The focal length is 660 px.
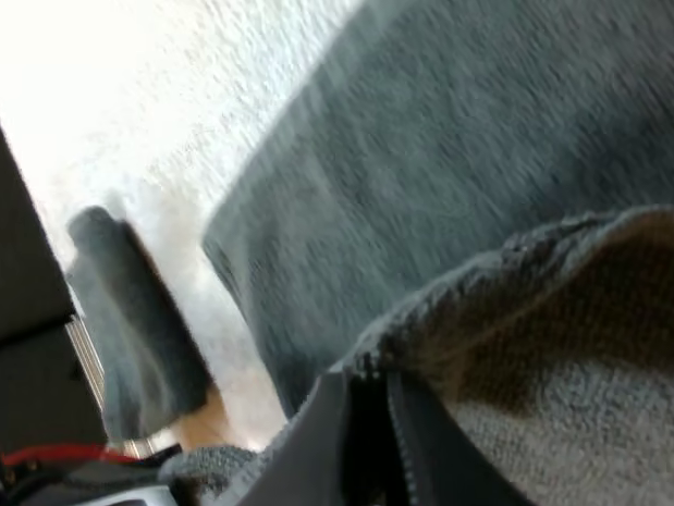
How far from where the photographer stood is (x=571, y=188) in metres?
0.175

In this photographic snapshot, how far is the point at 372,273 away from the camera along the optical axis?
0.259 meters

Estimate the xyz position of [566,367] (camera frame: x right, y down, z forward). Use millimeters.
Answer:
(61, 30, 176)

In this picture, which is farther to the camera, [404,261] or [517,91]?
[404,261]

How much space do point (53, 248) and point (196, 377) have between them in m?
0.294

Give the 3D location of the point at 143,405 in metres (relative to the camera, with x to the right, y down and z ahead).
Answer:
(-0.140, 0.110, 0.480)

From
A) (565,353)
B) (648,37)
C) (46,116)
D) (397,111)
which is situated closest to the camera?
(648,37)

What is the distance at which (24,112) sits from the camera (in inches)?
22.23

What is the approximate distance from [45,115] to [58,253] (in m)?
0.163

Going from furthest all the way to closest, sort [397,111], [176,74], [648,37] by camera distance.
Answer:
[176,74]
[397,111]
[648,37]

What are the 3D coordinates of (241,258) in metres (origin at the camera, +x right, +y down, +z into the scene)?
(-0.049, 0.003, 0.337)

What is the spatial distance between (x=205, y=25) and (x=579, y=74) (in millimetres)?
184

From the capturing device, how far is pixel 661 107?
0.490ft

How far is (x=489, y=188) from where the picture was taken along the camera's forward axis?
19.7 centimetres

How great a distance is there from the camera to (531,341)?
0.172 meters

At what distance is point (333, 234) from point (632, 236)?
0.132m

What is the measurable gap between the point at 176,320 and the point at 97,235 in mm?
76

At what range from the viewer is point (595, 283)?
0.167m

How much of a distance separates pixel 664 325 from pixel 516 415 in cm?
4.5

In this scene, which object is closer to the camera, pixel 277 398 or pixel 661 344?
pixel 661 344

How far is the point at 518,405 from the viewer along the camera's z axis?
181mm

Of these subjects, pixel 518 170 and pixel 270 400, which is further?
pixel 270 400

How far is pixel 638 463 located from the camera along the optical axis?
18.0 centimetres
